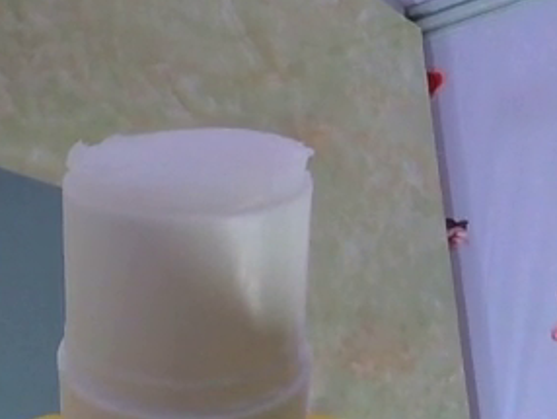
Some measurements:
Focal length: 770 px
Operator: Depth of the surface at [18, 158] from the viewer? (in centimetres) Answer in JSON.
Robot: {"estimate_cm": 37.7}
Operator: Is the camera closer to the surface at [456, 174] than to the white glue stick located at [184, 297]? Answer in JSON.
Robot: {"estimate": false}
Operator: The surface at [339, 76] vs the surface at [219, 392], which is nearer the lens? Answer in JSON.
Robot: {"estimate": "surface at [219, 392]"}
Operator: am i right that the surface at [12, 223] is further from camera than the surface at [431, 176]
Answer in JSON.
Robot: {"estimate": false}
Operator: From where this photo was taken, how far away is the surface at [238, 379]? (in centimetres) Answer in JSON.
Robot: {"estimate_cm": 6.7}
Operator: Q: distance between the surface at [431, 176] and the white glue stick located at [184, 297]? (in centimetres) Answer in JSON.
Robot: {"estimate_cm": 76.3}
